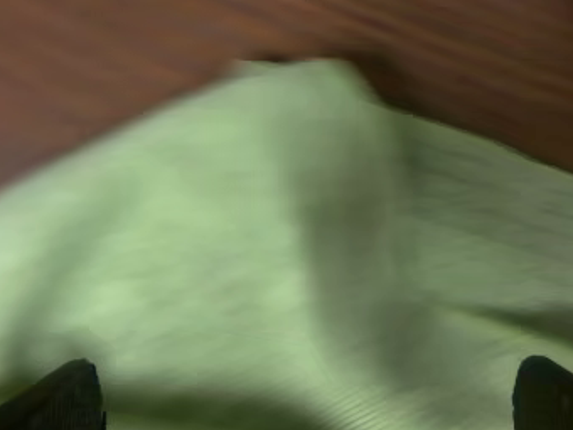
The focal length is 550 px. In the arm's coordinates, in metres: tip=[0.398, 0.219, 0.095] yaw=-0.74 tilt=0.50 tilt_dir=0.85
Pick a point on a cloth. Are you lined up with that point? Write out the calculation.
Cloth: at (307, 262)
Spot straight below the gripper: (303, 317)
Gap right in the picture ~ 0.002 m
Gap up in the picture ~ 0.020 m
Picture right, in the arm's axes = (cos(yaw), sin(yaw)) = (cos(-0.74), sin(-0.74)) = (0.738, -0.674)
Picture up, in the arm's axes = (-sin(yaw), cos(yaw)) = (0.674, 0.738)
Move = gap right * picture right + gap up * picture up = 0.002 * (0.738, -0.674) + 0.020 * (0.674, 0.738) = (0.015, 0.013) m
Goal = tip + move = (0.398, 0.219) + (0.015, 0.013) = (0.413, 0.232) m
Length of the move = sqrt(0.015**2 + 0.013**2) = 0.01985 m
Lined up (within 0.02 m)? 0.01985 < 0.02, so yes
